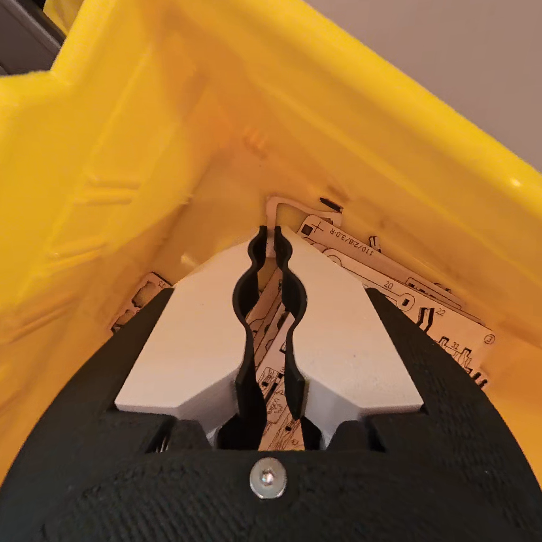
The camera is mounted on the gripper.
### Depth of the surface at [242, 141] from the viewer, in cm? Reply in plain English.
I'd estimate 14.3 cm.

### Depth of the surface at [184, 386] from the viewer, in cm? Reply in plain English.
I'd estimate 7.0 cm.

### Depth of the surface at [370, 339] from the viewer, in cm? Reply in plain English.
I'd estimate 8.0 cm.

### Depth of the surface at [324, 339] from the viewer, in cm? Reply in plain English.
I'd estimate 8.0 cm.

